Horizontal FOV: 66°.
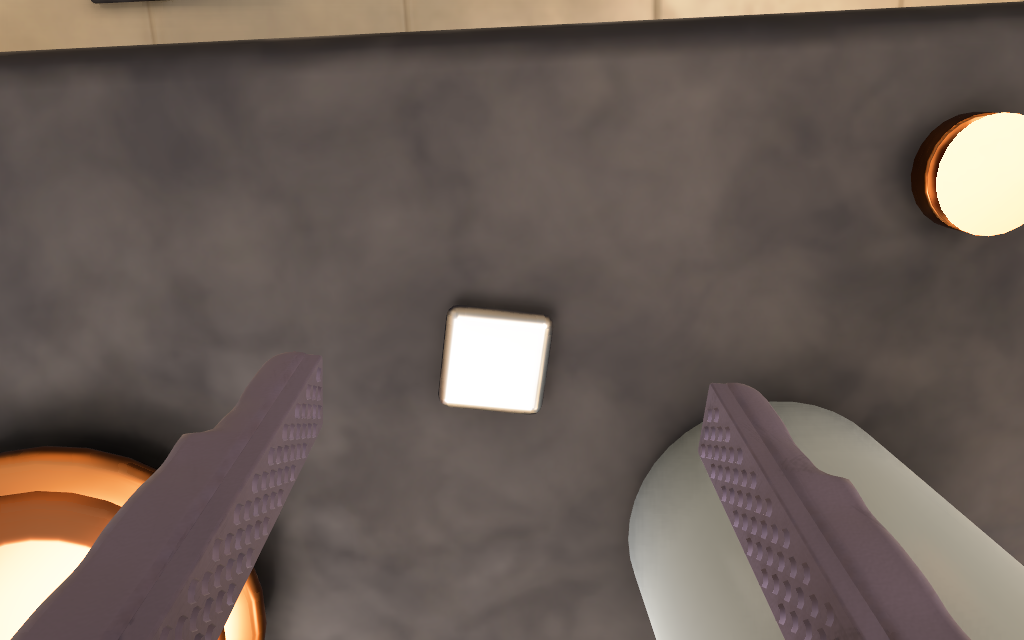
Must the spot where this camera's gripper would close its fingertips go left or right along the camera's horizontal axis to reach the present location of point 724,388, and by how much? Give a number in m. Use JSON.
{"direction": "right", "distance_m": 0.043}

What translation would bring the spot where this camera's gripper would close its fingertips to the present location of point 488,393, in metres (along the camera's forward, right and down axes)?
(0.082, -0.008, 0.005)

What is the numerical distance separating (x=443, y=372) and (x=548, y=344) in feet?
0.113

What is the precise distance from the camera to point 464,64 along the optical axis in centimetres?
23.0

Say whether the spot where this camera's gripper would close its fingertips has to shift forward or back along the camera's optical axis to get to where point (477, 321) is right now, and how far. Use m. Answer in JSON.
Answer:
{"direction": "forward", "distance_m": 0.075}

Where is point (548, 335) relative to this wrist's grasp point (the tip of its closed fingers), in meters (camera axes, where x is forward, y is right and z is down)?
(0.078, 0.011, -0.013)

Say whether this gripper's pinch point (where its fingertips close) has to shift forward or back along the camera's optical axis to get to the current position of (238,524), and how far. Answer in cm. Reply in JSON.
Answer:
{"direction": "back", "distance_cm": 5.4}

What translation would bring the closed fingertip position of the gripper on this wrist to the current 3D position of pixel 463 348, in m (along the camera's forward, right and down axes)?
(0.077, -0.016, -0.009)

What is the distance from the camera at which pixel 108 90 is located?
22.7cm

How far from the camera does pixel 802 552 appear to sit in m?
0.113

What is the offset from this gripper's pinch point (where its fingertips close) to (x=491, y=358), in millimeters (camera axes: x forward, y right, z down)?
(79, -7, -6)

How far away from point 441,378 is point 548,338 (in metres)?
0.036

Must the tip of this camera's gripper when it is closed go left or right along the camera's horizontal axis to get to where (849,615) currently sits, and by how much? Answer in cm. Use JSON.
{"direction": "right", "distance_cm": 4.2}

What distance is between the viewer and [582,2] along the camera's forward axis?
939mm

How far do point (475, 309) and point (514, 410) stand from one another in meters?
0.035

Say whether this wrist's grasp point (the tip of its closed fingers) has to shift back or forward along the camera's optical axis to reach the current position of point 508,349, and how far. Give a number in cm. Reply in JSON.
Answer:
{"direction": "forward", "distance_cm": 7.8}

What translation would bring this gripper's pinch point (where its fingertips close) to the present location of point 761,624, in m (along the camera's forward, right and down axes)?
(0.008, 0.055, 0.050)

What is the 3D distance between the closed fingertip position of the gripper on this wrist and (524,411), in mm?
85

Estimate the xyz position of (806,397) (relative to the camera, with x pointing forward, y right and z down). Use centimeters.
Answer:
(26.3, 9.9, 2.6)

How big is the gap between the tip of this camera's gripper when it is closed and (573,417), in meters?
0.097
